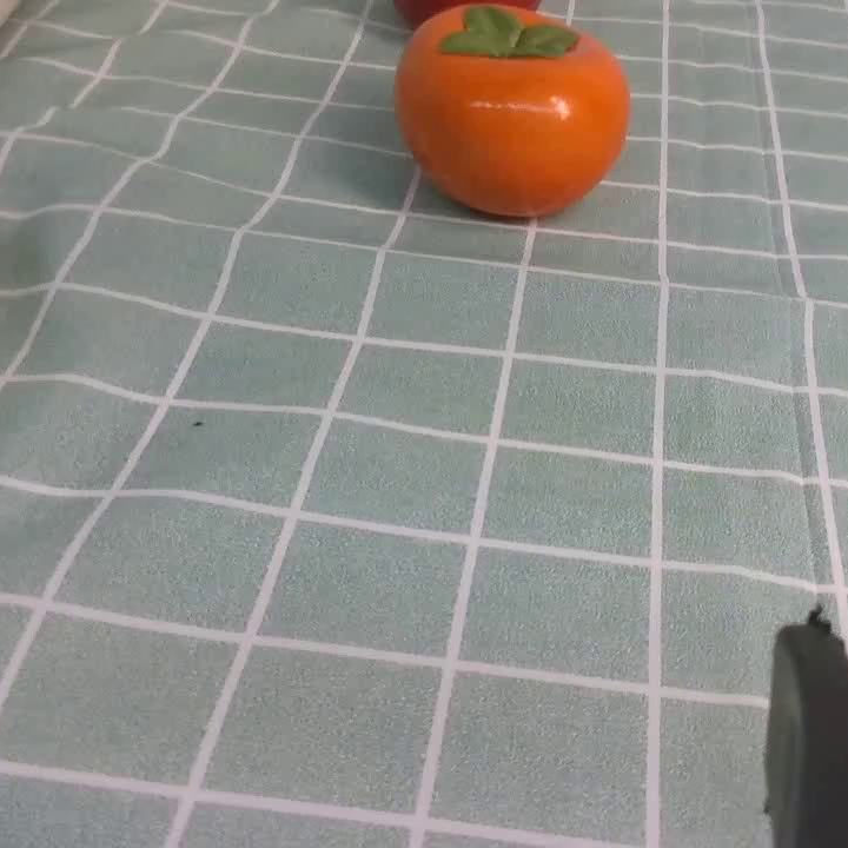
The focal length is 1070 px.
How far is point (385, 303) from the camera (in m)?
0.35
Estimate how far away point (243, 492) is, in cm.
28.3
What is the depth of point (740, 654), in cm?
25.4
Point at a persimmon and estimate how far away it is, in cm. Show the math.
Location: (512, 90)
Edges: (398, 68), (618, 156)
Size in pixels = sqrt((618 - 398)**2 + (156 - 68)**2) = 237 px
True size ~ 8.2 cm
Distance from the camera = focal length * true size / size in pixels = 1070 * 8.2 / 237 = 37.0 cm
